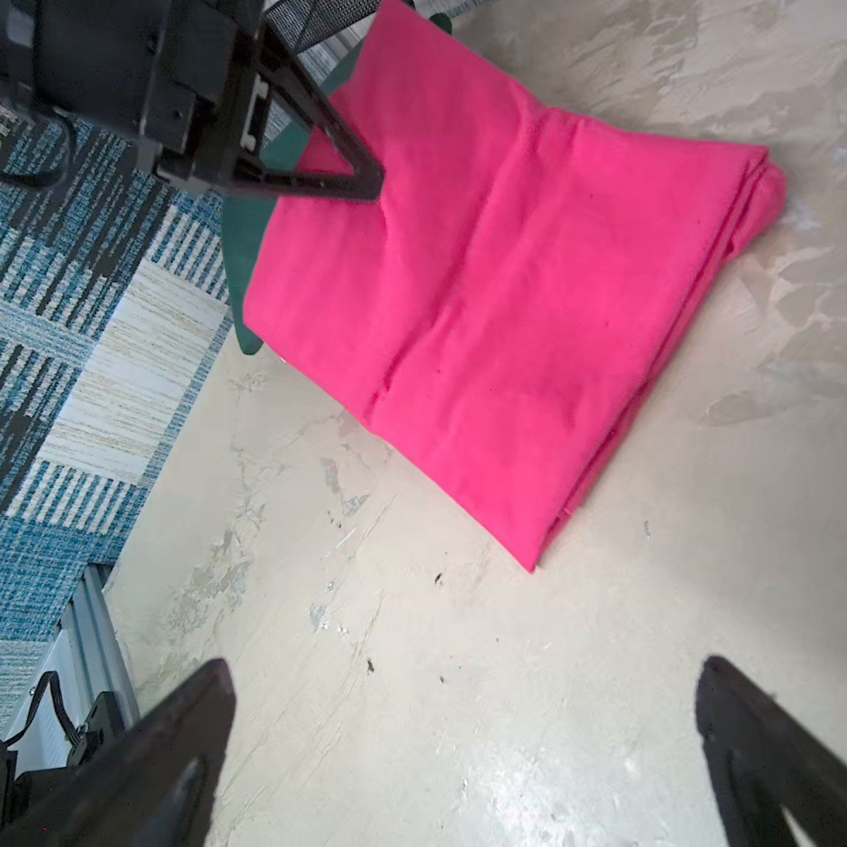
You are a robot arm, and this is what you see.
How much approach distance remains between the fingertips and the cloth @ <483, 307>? 0.206 m
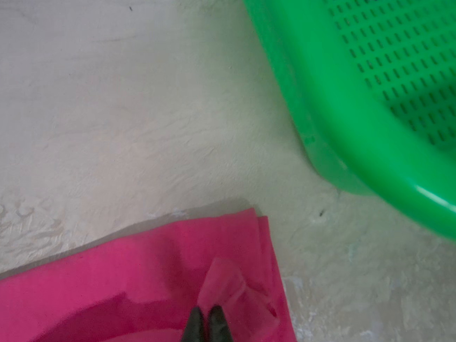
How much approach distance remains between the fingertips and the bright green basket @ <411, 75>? 0.110 m
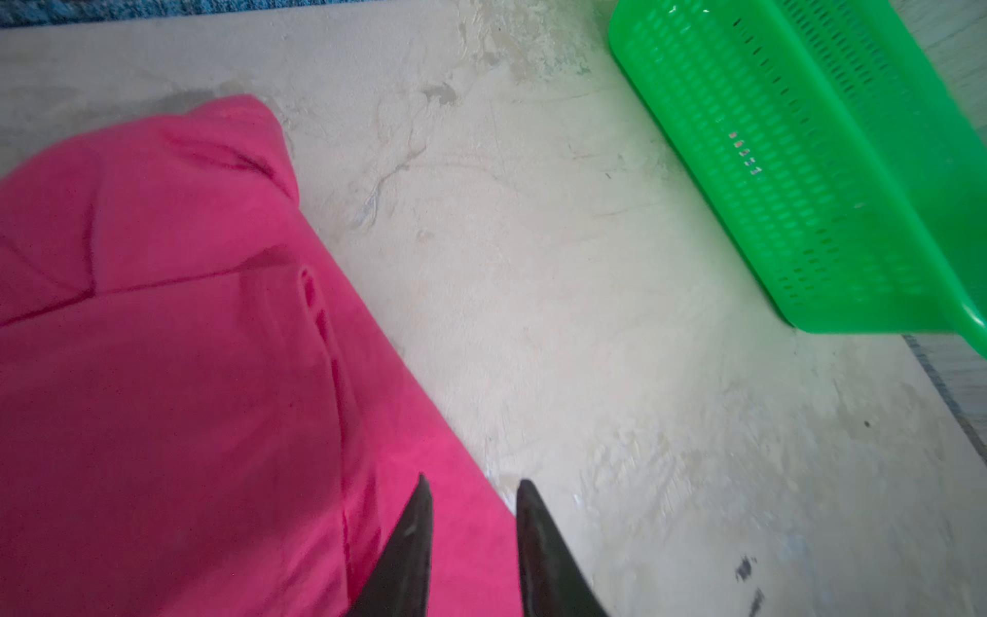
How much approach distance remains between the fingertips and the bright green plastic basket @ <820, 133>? 0.163 m
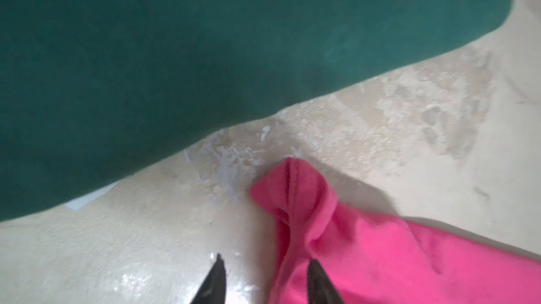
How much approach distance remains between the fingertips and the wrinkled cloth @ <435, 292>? 0.034 m
